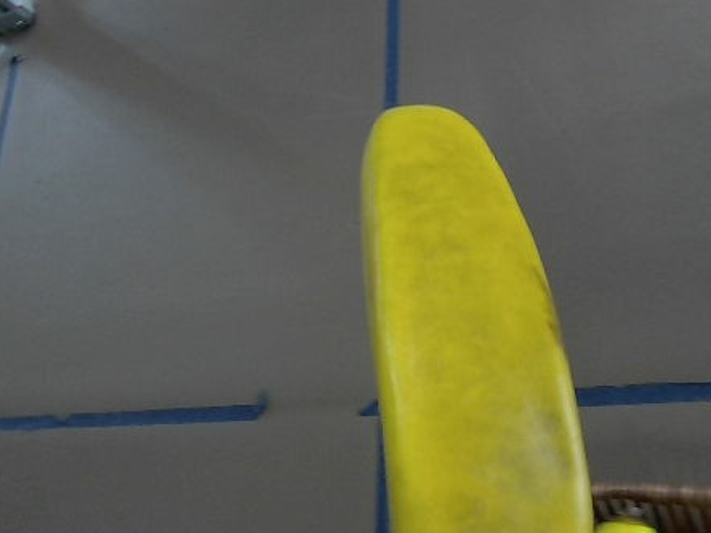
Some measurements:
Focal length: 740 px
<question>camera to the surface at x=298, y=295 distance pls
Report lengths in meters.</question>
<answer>0.493</answer>
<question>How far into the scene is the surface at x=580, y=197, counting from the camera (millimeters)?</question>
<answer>417</answer>
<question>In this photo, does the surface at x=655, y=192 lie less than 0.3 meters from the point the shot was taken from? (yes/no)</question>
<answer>no</answer>
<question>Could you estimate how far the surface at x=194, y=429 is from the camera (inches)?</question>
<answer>19.8</answer>
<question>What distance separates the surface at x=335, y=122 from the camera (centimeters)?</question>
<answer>52.1</answer>
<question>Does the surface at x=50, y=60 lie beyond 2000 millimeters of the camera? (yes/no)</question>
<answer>no</answer>
